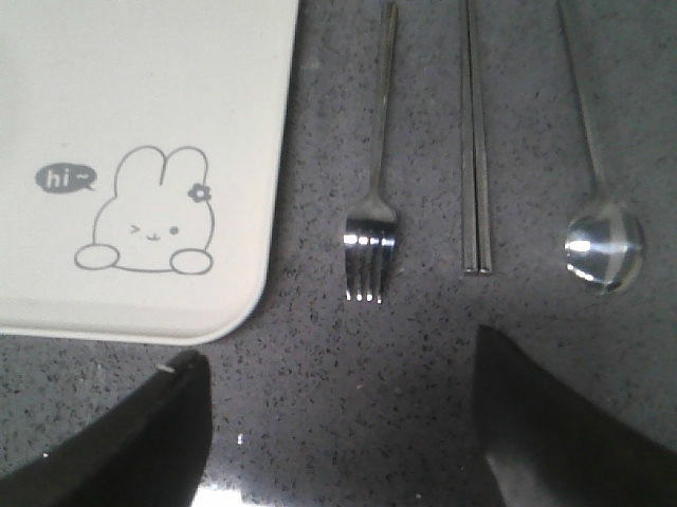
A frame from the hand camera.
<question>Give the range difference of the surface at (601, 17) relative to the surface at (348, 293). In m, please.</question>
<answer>0.054</answer>
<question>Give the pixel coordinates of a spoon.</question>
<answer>(603, 244)</answer>
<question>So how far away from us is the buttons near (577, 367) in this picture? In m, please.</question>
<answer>No buttons in view</answer>
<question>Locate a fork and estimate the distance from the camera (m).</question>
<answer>(373, 233), 0.255 metres</answer>
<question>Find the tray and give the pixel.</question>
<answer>(159, 127)</answer>
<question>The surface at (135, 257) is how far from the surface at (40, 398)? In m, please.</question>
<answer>0.075</answer>
